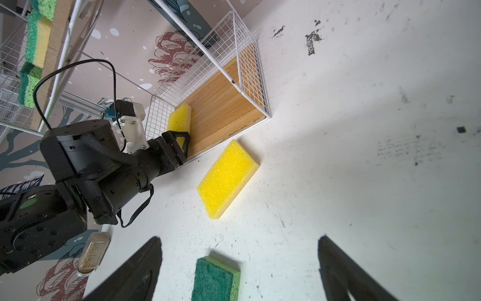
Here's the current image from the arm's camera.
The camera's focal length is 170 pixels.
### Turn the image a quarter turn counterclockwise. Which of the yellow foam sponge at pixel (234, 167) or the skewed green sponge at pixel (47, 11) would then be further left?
the skewed green sponge

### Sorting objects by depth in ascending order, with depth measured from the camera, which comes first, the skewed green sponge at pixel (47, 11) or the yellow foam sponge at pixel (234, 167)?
the skewed green sponge

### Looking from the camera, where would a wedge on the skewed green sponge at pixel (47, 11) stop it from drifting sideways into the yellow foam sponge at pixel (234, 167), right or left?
right

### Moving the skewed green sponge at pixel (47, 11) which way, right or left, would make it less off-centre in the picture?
right

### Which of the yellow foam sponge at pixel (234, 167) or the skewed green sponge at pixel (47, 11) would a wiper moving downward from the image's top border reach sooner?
the skewed green sponge

